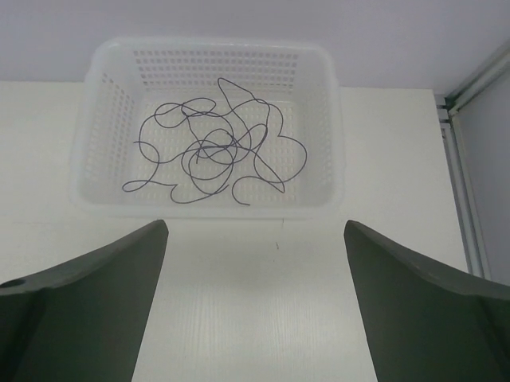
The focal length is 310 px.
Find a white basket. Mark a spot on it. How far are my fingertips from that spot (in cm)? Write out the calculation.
Where the fingertips would meet: at (253, 231), depth ≈ 14.9 cm
White basket: at (137, 75), depth ≈ 49.4 cm
Ahead = object depth - fingertip depth = 49.4 - 14.9 = 34.5 cm
Right of the fingertips ≈ -18.8 cm
Down from the fingertips ≈ -21.0 cm
Total distance = √(ahead² + right² + down²) = √(34.5² + (-18.8)² + (-21.0)²) = 44.5 cm
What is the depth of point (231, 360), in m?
0.425
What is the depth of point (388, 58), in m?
0.500
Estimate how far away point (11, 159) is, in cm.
50.5
